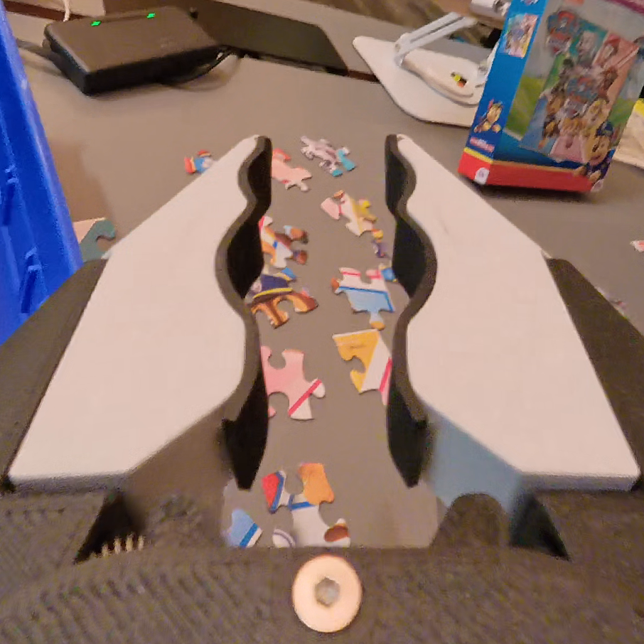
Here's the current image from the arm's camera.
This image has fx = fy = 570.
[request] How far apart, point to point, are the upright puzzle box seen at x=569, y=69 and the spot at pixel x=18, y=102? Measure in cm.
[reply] 46.2 centimetres.
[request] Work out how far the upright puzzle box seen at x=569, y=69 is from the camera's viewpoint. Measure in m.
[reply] 0.484 metres.
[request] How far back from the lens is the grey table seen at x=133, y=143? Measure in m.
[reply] 0.383 metres.
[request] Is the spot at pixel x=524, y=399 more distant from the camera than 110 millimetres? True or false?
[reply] False.
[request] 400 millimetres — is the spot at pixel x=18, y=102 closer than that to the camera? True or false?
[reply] True.
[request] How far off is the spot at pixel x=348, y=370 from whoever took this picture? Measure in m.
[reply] 0.343 metres.
